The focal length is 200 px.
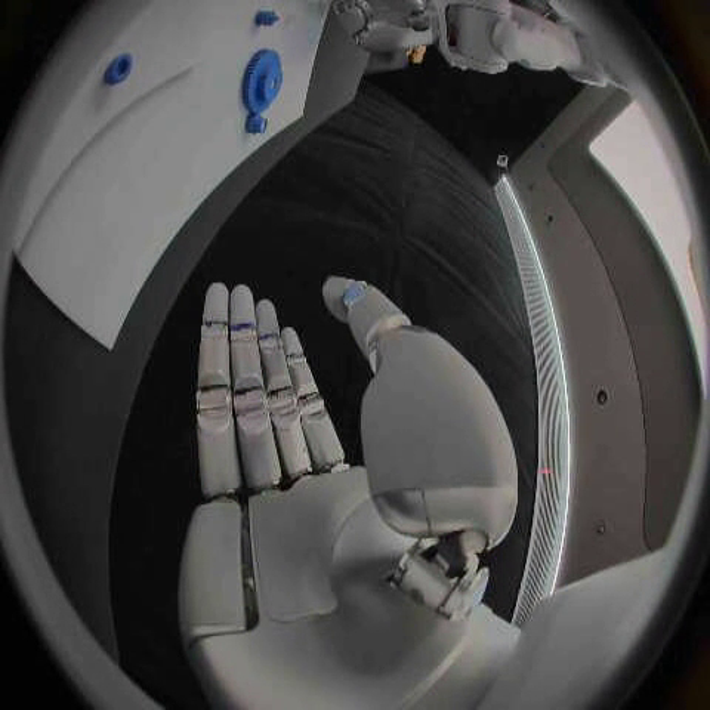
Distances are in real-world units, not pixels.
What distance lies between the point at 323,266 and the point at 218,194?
23.73 inches

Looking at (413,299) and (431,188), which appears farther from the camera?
(431,188)

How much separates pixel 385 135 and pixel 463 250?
3.198 feet

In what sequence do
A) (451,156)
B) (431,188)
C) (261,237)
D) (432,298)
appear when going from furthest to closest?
(451,156)
(431,188)
(432,298)
(261,237)

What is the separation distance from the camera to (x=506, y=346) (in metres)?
1.075

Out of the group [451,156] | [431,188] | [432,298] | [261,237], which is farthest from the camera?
[451,156]

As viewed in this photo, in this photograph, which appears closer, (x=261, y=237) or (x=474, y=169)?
(x=261, y=237)

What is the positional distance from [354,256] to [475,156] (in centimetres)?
250.8

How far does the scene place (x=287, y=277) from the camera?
2.335 ft

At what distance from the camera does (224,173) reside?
0.169 metres

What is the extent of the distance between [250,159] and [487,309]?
1344mm

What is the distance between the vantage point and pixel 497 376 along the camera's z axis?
3.219 ft

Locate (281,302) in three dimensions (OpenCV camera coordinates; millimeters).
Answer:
(-243, -152, 684)

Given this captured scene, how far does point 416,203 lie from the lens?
1079mm

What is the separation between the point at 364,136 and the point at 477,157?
183.4 cm

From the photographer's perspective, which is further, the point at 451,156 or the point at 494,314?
the point at 451,156

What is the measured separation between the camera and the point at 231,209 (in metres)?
0.225

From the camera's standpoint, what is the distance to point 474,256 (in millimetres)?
1170

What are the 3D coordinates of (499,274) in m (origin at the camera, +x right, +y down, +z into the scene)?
(1.182, -0.508, 1.254)

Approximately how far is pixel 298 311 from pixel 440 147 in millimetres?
2156

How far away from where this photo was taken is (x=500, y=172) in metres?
1.739

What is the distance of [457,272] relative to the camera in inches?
41.32

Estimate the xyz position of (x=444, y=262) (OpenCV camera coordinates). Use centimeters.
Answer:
(55.1, -42.8, 102.6)
